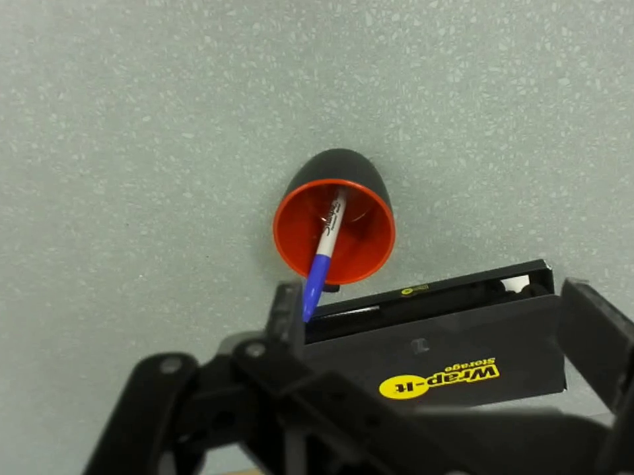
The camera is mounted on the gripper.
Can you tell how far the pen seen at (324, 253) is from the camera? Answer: Around 36.8 centimetres.
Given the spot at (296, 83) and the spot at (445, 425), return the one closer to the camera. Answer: The spot at (445, 425).
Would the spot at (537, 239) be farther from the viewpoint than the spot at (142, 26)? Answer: Yes.
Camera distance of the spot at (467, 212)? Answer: Around 42.8 centimetres.
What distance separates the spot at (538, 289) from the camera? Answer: Around 41.2 centimetres.
